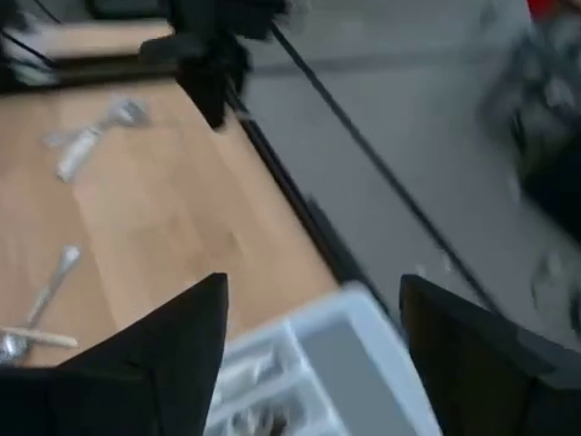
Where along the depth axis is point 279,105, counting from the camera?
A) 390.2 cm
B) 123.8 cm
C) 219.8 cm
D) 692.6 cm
C) 219.8 cm
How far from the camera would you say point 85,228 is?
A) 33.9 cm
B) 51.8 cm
B) 51.8 cm
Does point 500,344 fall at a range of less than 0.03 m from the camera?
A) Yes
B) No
B) No
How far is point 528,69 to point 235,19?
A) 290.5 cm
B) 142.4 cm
A) 290.5 cm
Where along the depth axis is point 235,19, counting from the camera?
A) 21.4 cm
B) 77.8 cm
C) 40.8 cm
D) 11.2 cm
C) 40.8 cm
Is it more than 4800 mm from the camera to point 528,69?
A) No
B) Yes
A) No
